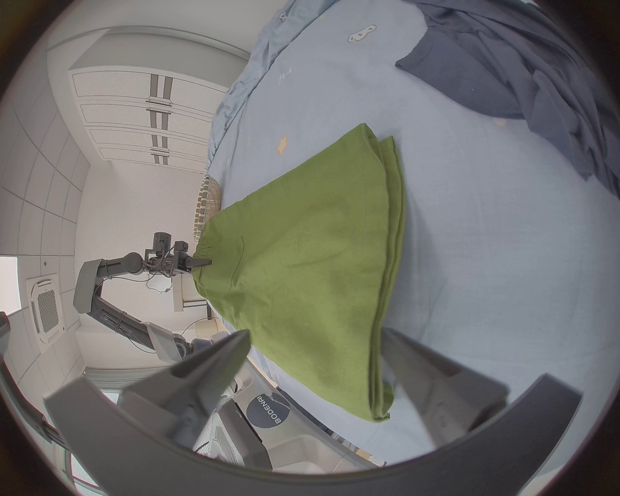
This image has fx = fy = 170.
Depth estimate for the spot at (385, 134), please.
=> Roughly 12.7 centimeters
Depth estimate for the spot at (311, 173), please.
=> Roughly 17.3 centimeters
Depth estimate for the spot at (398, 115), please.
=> Roughly 11.6 centimeters
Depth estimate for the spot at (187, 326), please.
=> Roughly 279.7 centimeters
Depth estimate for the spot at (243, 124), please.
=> Roughly 49.1 centimeters
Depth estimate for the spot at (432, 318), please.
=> Roughly 9.6 centimeters
